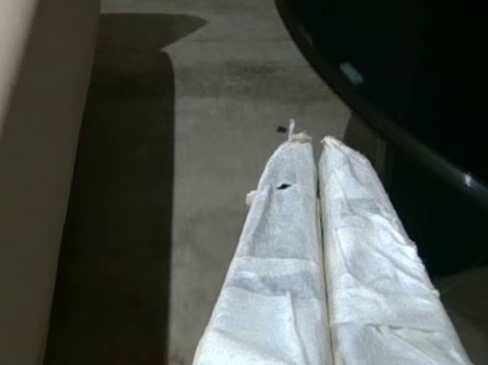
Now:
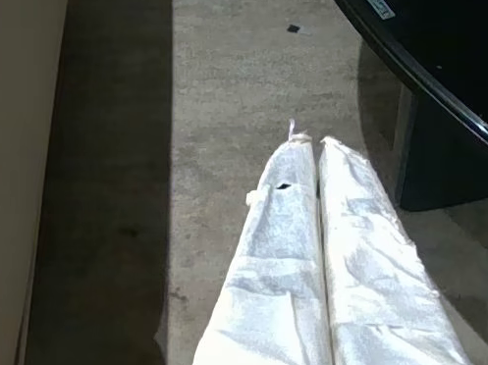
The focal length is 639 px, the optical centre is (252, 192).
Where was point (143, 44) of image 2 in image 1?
[148, 141]
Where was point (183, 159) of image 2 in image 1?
[182, 238]
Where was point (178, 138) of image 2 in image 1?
[178, 220]
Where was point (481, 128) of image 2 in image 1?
[432, 157]
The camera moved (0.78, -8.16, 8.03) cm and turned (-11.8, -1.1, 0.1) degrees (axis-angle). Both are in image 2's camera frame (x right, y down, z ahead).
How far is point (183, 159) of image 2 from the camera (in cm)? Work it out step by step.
In image 1: (182, 238)
Lens distortion: small
With the camera's turn undone = (182, 238) rotated by (11.8, 1.1, -0.1) degrees = (194, 106)
Disparity in y = 106 − 159 = -53 px
Pixels from centre = 106 − 192 = -86 px
Depth = (focal length × move down − pixels from centre × move ahead) ÷ disparity = (639 × (-8.16) − (-86) × 8.03) ÷ (-53) = (-5214.24 − (-690.58)) ÷ (-53) = -4523.66 ÷ (-53) = 85.4 cm
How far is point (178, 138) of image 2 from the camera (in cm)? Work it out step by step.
In image 1: (178, 220)
Lens distortion: small
With the camera's turn undone = (178, 220) rotated by (11.8, 1.1, -0.1) degrees = (190, 88)
Disparity in y = 88 − 138 = -50 px
Pixels from centre = 88 − 192 = -104 px
Depth = (focal length × move down − pixels from centre × move ahead) ÷ disparity = (639 × (-8.16) − (-104) × 8.03) ÷ (-50) = (-5214.24 − (-835.12)) ÷ (-50) = -4379.12 ÷ (-50) = 87.6 cm
